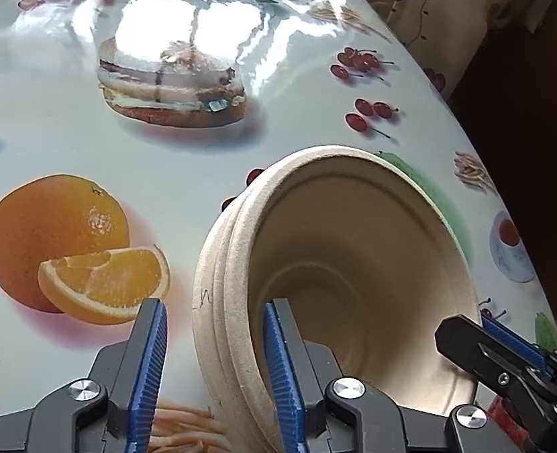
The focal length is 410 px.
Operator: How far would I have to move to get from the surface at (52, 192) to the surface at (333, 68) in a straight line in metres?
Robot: Looks like 0.251 metres.
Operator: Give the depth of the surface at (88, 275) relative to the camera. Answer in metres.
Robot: Its depth is about 0.156 metres.
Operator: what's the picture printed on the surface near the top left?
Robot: a burger or sandwich
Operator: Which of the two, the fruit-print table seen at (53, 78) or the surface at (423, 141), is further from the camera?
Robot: That's the surface at (423, 141).
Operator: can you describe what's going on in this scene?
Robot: some nested beige paper bowls are tipped on their side on a shiny pale surface printed with food pictures. black and blue gripper fingers reach in from the bottom and the right, around the bowls. bright light reflects off the surface near the top.
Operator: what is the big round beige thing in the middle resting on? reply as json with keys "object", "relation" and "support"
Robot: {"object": "beige paper bowls", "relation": "on", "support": "printed tabletop"}
